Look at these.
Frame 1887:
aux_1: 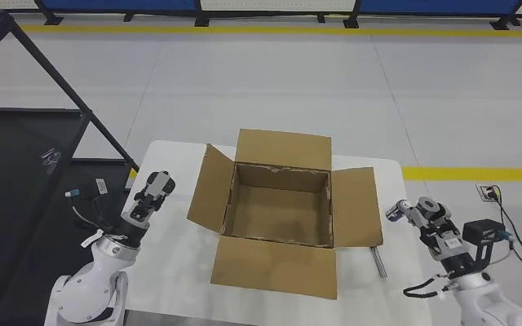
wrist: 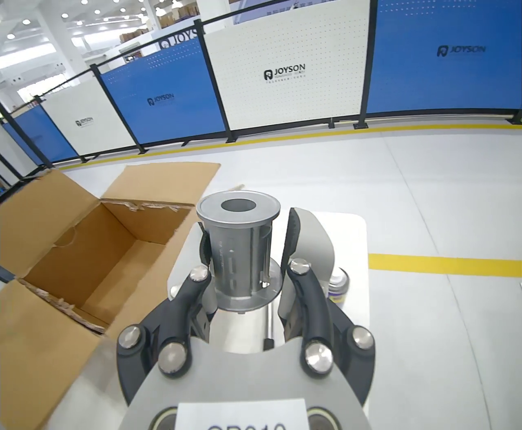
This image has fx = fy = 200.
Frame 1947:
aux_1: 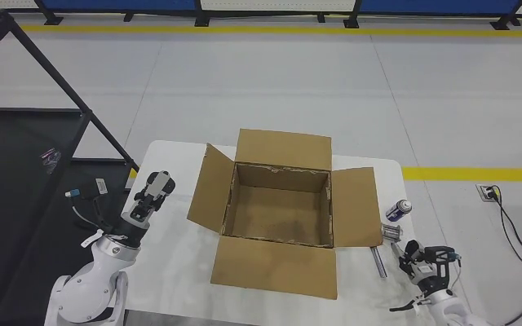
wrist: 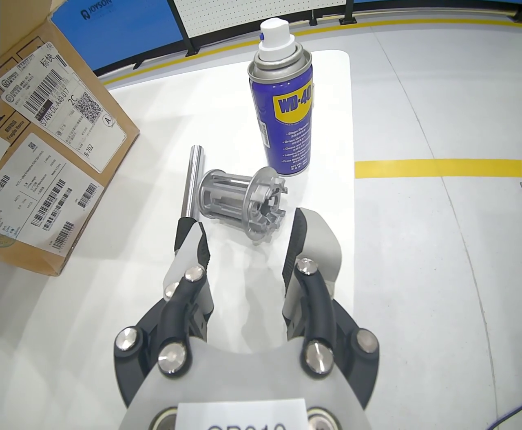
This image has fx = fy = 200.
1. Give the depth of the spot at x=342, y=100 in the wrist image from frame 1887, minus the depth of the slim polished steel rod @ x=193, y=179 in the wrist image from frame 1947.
1799 mm
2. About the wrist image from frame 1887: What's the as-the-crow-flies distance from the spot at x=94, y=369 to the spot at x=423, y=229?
approx. 1468 mm
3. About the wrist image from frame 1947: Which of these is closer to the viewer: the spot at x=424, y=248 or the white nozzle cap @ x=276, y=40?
the white nozzle cap @ x=276, y=40
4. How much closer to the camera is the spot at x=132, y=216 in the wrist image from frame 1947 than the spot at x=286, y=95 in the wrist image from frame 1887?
1852 mm
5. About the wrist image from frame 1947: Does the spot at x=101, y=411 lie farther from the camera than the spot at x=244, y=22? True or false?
false
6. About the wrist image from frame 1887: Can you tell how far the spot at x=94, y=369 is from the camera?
approx. 352 mm
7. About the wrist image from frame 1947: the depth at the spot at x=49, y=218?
approx. 206 mm
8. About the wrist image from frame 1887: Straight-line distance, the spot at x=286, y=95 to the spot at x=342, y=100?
approx. 592 mm
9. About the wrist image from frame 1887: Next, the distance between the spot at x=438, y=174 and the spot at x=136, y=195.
approx. 1869 mm
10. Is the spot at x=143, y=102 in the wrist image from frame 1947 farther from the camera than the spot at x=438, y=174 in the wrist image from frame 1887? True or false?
false
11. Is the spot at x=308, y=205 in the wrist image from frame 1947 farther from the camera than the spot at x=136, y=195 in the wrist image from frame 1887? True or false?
false
